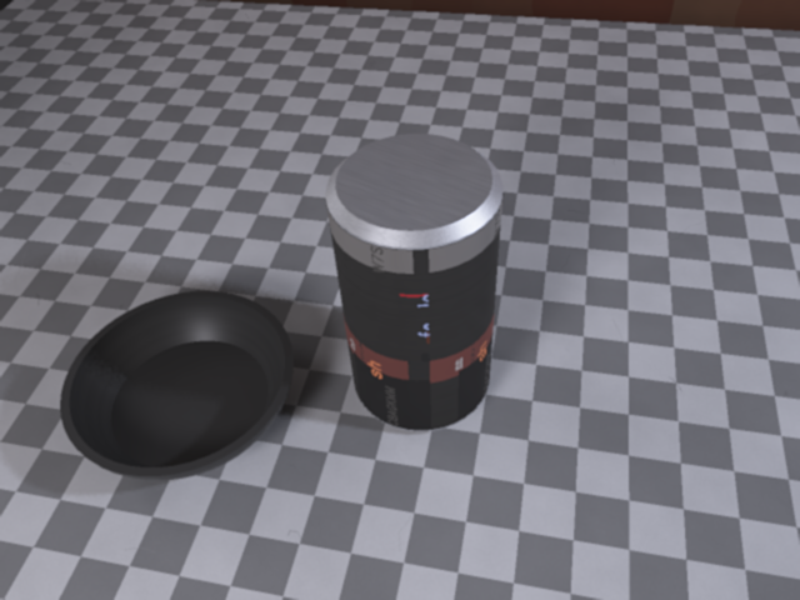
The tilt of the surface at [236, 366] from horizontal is 0°.
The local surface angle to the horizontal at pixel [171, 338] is 53°.
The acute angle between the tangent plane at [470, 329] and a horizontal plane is 90°.
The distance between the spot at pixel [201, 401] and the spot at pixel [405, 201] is 16 centimeters.
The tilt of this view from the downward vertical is 43°.
